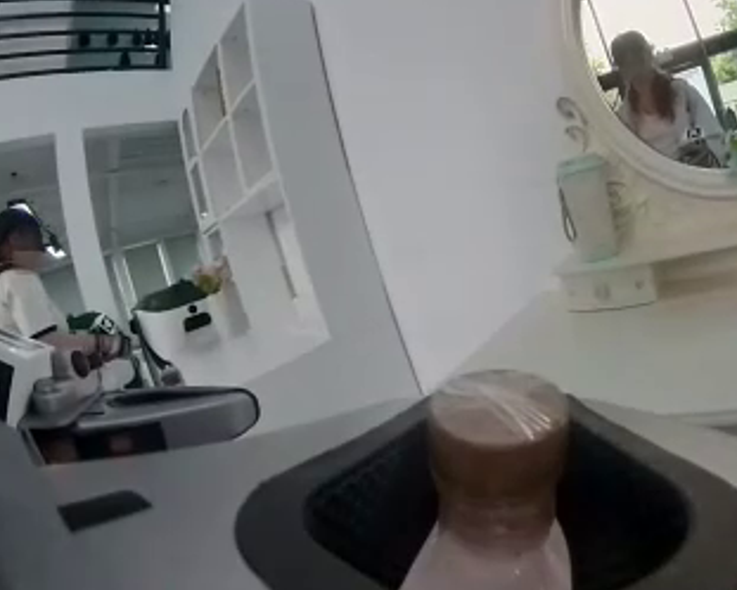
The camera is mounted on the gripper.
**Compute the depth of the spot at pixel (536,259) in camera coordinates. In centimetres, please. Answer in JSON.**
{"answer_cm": 76.9}

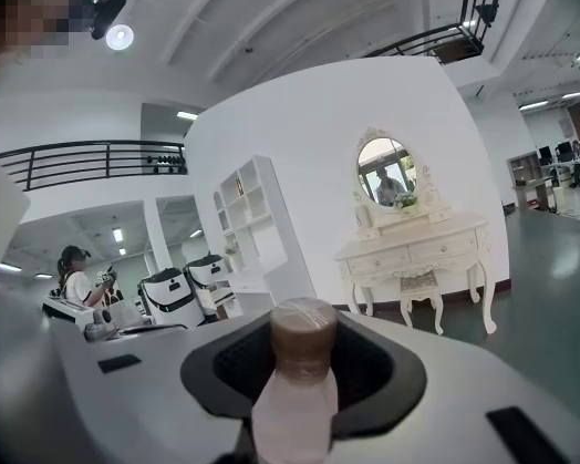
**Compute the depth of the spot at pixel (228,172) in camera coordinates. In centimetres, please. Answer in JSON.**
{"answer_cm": 231.9}

